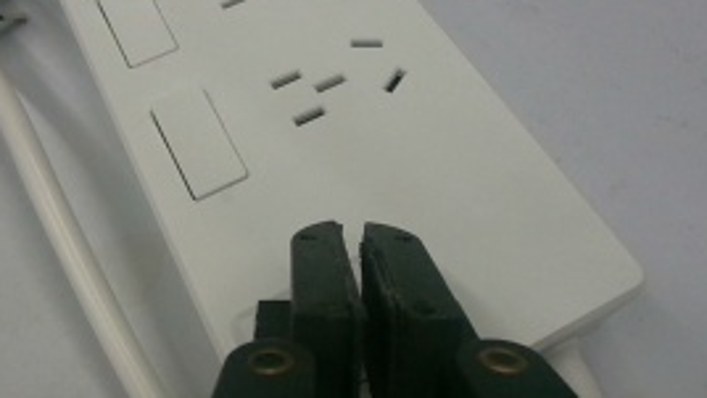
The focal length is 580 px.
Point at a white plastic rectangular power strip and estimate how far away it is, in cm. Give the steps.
Position in the image: (307, 112)
Edge pixels: (150, 196), (463, 57)
Apparent size = √((463 − 150)² + (196 − 57)²) = 342 px
Physical size ≈ 8.2 cm
Depth = focal length × physical size / apparent size = 580 × 8.2 / 342 = 13.9 cm
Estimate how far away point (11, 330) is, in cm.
14.2
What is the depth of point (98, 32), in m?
0.152
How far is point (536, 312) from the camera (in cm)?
11.2
